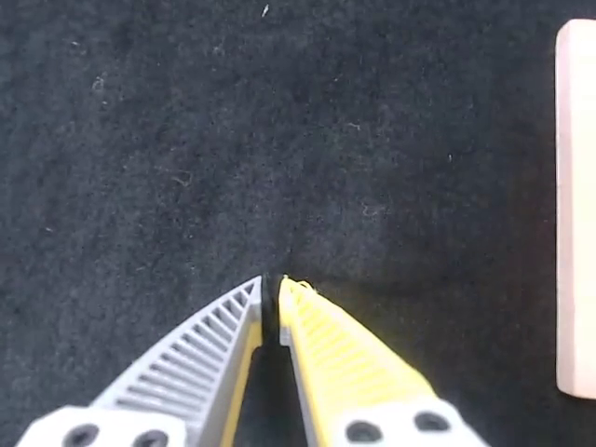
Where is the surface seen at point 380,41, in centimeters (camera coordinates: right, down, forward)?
(3.1, -6.0, 14.5)

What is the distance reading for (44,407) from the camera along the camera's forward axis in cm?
12.7

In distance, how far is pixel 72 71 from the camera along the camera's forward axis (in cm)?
14.6

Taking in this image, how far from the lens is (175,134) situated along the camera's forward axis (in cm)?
13.8

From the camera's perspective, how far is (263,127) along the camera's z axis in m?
0.138

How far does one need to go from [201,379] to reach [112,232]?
6.7 centimetres

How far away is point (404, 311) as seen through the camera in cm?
12.9

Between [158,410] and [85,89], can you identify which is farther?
[85,89]

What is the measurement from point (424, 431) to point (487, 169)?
9.3 cm

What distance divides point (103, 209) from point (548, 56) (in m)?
0.156

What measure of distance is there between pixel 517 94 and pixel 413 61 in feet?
0.118

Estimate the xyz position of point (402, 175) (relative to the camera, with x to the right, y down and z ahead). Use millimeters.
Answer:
(36, -14, 135)

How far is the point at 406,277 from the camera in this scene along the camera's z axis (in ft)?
0.429

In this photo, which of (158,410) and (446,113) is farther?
(446,113)

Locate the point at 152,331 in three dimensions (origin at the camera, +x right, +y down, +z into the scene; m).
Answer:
(-0.041, 0.035, 0.129)

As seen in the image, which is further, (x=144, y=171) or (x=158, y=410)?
(x=144, y=171)

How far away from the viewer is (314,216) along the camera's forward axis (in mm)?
133

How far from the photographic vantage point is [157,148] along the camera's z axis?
5.40 inches

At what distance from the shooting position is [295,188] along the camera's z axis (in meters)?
0.135

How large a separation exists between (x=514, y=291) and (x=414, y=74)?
76 mm

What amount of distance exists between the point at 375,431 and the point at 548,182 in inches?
4.26
